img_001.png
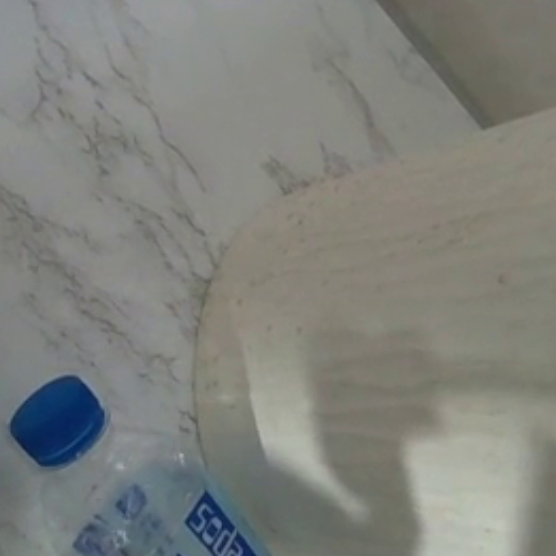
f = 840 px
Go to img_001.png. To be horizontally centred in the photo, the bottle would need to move right.
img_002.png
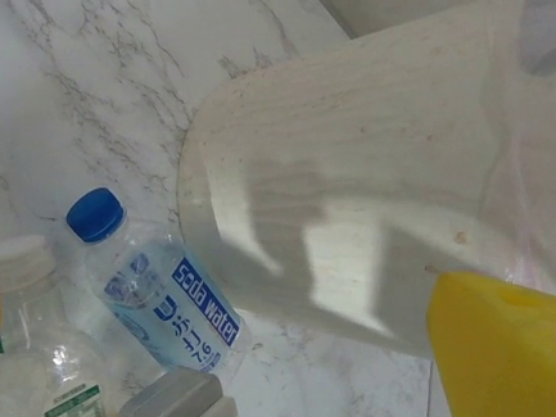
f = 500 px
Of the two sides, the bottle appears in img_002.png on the left.
